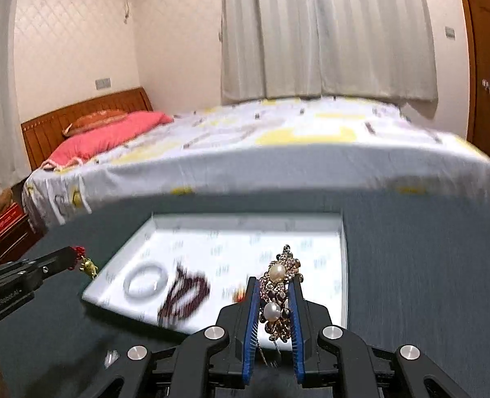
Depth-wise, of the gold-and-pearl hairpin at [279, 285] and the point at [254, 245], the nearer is the gold-and-pearl hairpin at [279, 285].
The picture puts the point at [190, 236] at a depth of 0.408 m.
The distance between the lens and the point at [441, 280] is 0.222 m.
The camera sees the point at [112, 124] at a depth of 1.400 m.
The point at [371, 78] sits 1.487 m from the camera.
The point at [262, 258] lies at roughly 0.327 m from the camera.
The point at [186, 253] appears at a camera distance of 0.367 m.
